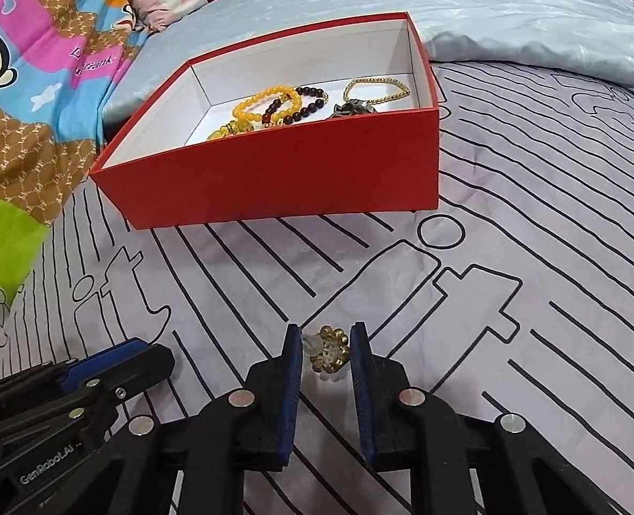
Input: The pale blue quilt at (512,8) vs the red box at (283,178): how much deeper into the scene is the first? Reply in plain English.
Output: In this image, the pale blue quilt at (512,8) is behind the red box at (283,178) by roughly 108 millimetres.
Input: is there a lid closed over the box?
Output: no, the box is open at the top.
Input: How far off is the spot at (376,160) from whoever took this picture? Reply in plain English.
Output: In this image, the depth of the spot at (376,160) is roughly 155 millimetres.
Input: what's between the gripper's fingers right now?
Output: a small gold-coloured, flower-like piece of jewellery with beads around it.
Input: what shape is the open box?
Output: rectangular
